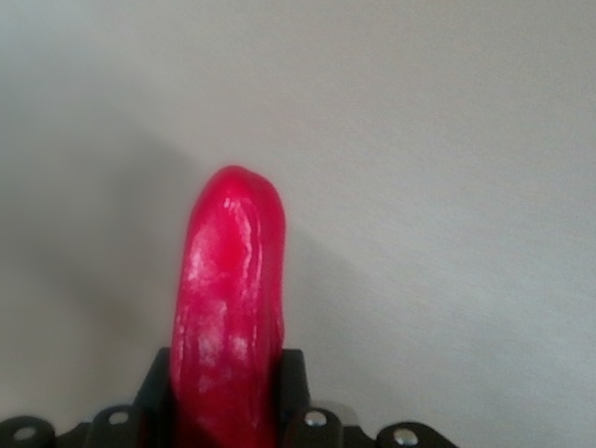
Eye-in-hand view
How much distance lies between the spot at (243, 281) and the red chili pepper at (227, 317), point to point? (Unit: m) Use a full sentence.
distance from the spot at (243, 281) to the red chili pepper at (227, 317) is roughly 0.010 metres
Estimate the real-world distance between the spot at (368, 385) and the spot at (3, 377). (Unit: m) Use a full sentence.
A string stretched from the spot at (368, 385) to the spot at (3, 377) would measure 0.163 metres.
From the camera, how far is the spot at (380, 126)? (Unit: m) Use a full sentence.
From the lens, the spot at (380, 126) is about 0.233 metres away.
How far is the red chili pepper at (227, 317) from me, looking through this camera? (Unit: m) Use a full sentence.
From the lens, the red chili pepper at (227, 317) is about 0.132 metres away.
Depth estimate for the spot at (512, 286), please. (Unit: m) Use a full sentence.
The spot at (512, 286) lies at roughly 0.246 metres from the camera.
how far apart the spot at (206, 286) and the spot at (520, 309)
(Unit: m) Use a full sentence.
The distance separating the spot at (206, 286) and the spot at (520, 309) is roughly 0.172 metres.
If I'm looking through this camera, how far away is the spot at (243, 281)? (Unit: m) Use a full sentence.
From where the picture was taken, the spot at (243, 281) is about 0.132 metres away.
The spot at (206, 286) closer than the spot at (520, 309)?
yes
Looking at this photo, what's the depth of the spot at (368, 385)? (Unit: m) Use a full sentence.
The distance from the camera to the spot at (368, 385) is 0.240 metres.
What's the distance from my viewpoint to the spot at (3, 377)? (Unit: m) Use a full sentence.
In this image, the depth of the spot at (3, 377) is roughly 0.222 metres.
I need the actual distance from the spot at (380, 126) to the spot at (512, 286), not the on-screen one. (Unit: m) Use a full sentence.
In the real scene, the spot at (380, 126) and the spot at (512, 286) are separated by 0.096 metres, point to point.
